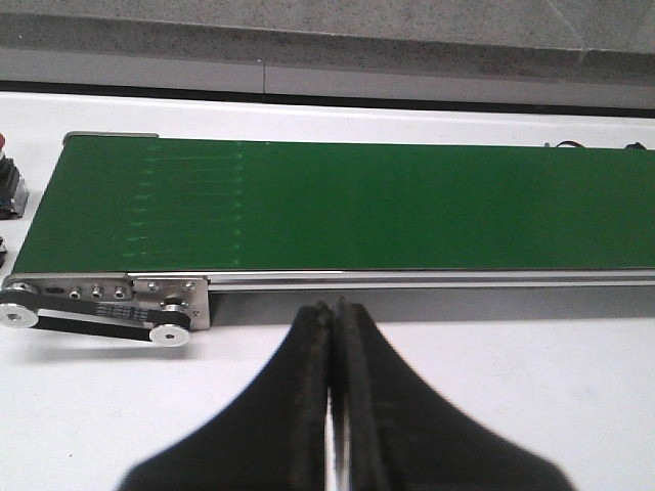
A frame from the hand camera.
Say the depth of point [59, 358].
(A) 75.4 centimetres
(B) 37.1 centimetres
B

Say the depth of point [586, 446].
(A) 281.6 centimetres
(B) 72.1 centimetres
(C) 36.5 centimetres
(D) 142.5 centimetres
C

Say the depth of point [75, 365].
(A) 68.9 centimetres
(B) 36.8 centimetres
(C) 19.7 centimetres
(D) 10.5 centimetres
B

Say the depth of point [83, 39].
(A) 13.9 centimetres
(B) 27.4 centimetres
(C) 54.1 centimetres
C

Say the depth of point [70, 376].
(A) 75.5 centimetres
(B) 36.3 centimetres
B

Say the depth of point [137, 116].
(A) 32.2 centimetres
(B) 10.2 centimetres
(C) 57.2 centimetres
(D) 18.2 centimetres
C

